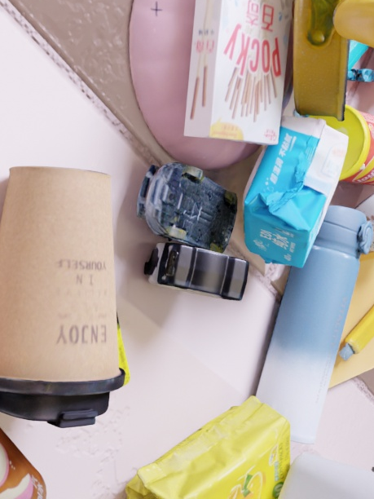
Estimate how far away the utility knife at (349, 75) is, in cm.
72.6
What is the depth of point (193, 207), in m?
0.550
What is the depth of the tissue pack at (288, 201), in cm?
61.3
